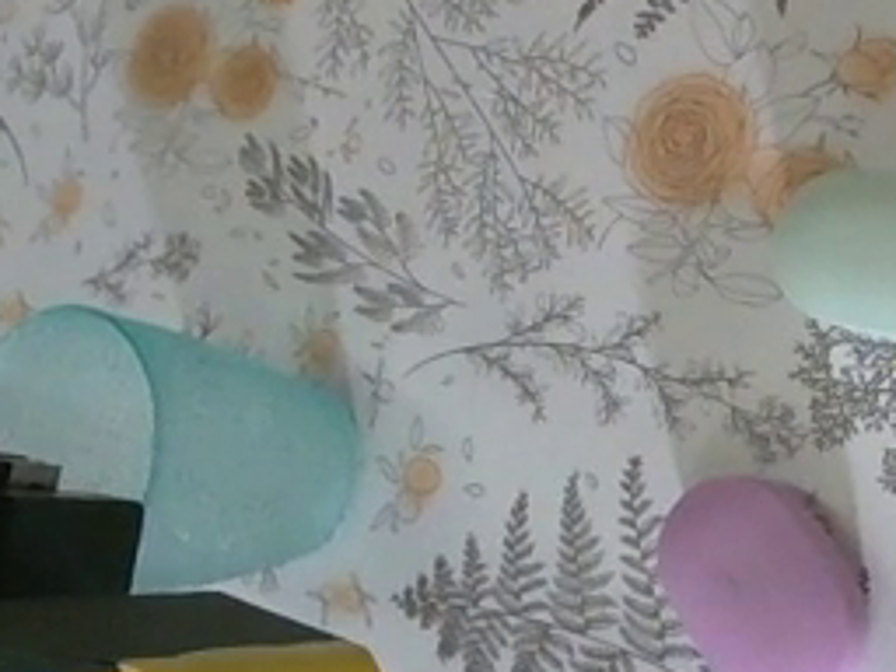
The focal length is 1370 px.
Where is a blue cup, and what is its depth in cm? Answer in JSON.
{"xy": [239, 456], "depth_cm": 36.2}
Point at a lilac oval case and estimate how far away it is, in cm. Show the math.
Position in the image: (768, 596)
Opposite edges: (692, 634), (837, 543)
Size in the image = √((837 - 692)² + (634 - 543)²) = 171 px
True size ≈ 4.2 cm
Distance from the camera = focal length · true size / size in the image = 1370 · 4.2 / 171 = 33.6 cm
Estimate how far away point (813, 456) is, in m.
0.363
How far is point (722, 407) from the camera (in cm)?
37.7
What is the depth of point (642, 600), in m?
0.375
